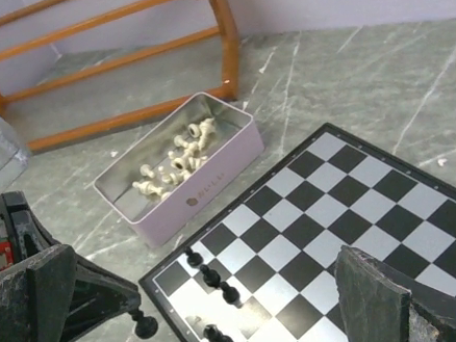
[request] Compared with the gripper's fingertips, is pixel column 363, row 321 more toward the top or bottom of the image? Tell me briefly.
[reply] Pixel column 363, row 321 is closer to the bottom edge than the gripper's fingertips.
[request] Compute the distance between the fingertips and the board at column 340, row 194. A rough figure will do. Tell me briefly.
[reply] approx 0.34 m
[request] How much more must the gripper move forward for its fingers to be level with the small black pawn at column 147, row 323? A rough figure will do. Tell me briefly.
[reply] The small black pawn at column 147, row 323: 0.08 m.
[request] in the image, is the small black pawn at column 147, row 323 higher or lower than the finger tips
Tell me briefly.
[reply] In the image, the small black pawn at column 147, row 323 appears lower than the finger tips.
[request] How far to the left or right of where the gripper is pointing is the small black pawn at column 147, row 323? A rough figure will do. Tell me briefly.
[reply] Roughly 0.05 m to the left.
